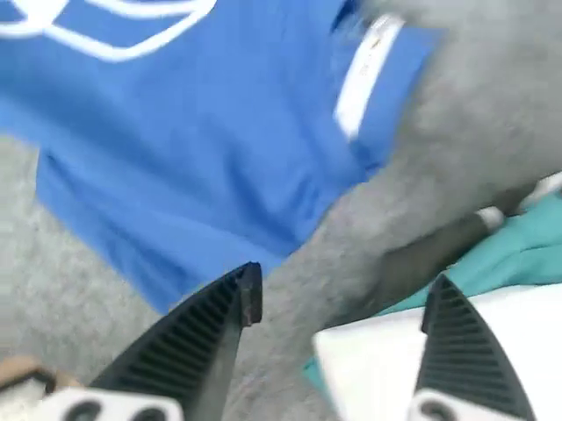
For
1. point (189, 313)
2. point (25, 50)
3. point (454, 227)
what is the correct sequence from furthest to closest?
point (454, 227) → point (25, 50) → point (189, 313)

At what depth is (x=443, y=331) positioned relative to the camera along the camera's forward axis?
0.10m

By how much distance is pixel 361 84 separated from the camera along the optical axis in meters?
0.20

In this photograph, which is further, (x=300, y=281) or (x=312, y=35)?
(x=300, y=281)

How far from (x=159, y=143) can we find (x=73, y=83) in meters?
0.05

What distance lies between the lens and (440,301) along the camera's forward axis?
0.11 m

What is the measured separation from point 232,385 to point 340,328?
95mm

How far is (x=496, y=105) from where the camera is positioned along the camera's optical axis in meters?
0.21

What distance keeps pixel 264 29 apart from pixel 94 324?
0.19 m

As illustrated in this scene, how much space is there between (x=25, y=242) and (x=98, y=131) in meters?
0.08

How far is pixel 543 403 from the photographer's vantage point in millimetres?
207

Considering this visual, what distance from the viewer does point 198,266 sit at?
0.23 metres

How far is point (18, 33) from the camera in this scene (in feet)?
0.60

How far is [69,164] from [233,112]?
89mm

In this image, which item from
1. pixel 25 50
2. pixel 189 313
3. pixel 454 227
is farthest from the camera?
pixel 454 227

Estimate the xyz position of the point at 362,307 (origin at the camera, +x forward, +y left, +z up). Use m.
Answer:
(0.244, -0.045, -0.060)

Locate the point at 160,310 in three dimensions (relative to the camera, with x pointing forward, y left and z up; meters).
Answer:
(0.237, 0.077, -0.060)

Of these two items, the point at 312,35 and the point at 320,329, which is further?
the point at 320,329

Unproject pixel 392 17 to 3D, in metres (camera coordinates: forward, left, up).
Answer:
(0.188, -0.049, 0.092)

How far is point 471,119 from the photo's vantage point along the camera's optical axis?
208mm

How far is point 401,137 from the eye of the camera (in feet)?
0.69

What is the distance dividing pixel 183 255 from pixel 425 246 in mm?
137

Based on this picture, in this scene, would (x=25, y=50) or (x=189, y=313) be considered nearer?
(x=189, y=313)
